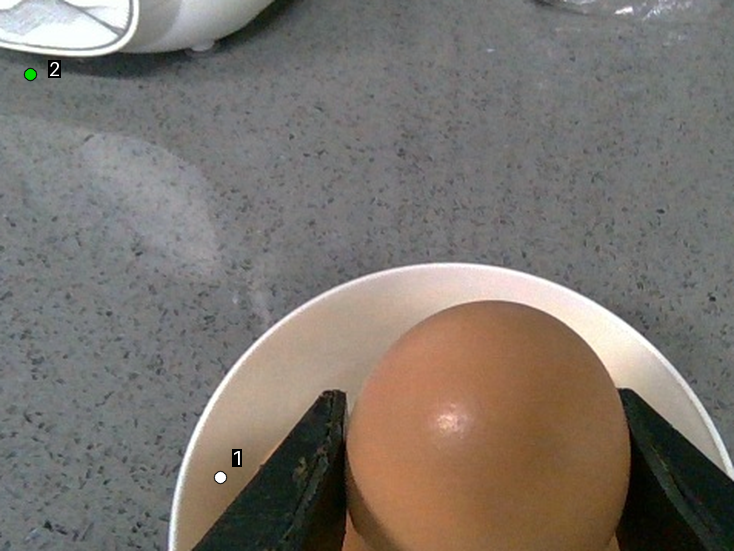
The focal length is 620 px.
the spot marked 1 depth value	14.0 centimeters
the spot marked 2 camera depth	32.4 centimeters
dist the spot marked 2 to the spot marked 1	27.4 centimeters
